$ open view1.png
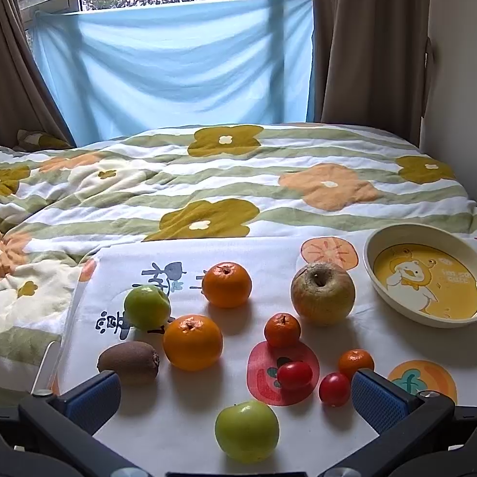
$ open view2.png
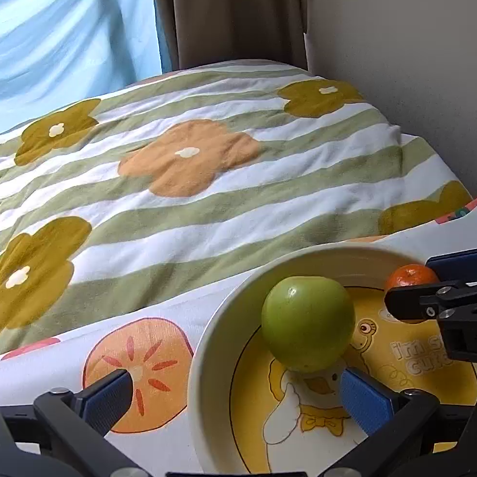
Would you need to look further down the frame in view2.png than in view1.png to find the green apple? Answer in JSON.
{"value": "no"}
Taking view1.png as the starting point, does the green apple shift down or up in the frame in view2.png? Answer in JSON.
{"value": "up"}
